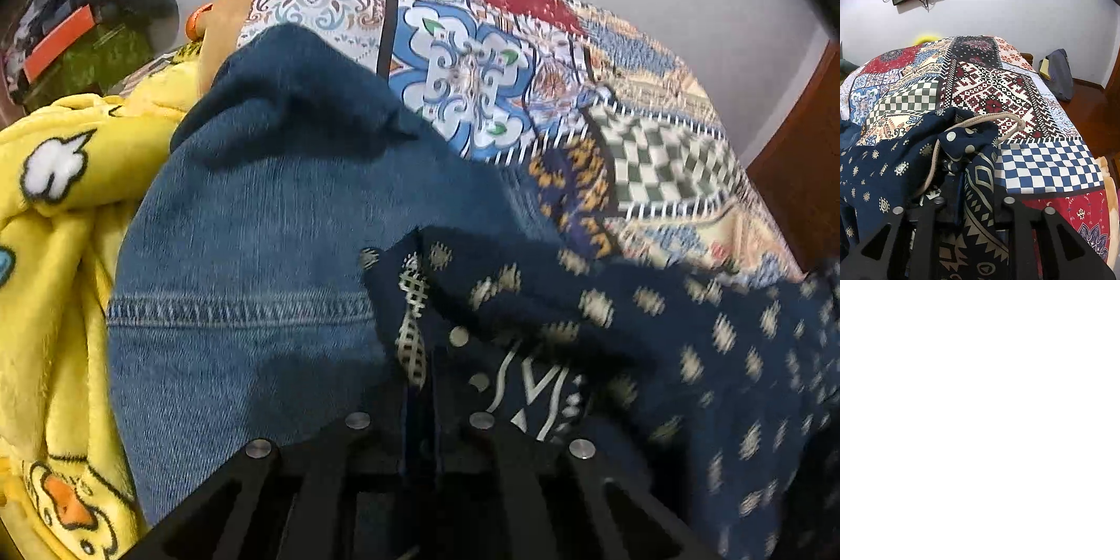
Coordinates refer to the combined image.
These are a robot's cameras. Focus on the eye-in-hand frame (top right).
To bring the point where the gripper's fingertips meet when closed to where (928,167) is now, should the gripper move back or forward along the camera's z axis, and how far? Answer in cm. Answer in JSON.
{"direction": "back", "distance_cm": 2.4}

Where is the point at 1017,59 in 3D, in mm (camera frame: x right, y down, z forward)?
(131, -271, 380)

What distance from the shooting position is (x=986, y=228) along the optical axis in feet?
0.223

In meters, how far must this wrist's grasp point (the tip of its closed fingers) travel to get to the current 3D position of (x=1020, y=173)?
0.055

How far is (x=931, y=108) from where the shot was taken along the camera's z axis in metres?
0.241

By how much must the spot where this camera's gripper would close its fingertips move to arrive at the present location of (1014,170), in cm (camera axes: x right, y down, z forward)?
(4.6, -0.4, 2.2)

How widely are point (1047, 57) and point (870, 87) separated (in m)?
1.317

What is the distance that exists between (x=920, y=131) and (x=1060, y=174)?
16.7 cm

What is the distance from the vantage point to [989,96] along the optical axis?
0.880 feet

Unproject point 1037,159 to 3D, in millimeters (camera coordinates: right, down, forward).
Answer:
(78, 26, 169)

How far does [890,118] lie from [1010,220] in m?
0.227

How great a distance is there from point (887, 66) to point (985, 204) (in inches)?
20.91

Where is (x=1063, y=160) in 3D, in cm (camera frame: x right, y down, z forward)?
(12.0, 2.9, 16.2)

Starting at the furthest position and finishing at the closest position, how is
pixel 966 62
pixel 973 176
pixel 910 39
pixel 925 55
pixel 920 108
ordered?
pixel 910 39 → pixel 925 55 → pixel 966 62 → pixel 920 108 → pixel 973 176

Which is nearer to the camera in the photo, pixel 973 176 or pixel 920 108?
pixel 973 176

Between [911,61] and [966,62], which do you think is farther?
[911,61]

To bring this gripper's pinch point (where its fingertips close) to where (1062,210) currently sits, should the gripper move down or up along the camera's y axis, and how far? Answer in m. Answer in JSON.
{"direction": "down", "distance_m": 0.039}

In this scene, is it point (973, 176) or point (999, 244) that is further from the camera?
point (973, 176)

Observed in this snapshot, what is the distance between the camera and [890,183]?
0.083 meters

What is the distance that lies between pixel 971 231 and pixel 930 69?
29.4cm

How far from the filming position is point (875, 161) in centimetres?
10.2

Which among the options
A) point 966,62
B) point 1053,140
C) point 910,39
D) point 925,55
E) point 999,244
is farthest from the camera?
point 910,39

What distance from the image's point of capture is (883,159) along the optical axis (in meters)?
0.102

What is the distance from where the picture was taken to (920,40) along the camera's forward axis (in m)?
0.844

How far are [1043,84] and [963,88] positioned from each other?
228 millimetres

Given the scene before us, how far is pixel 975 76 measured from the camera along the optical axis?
0.282 metres

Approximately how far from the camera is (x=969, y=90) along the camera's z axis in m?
0.260
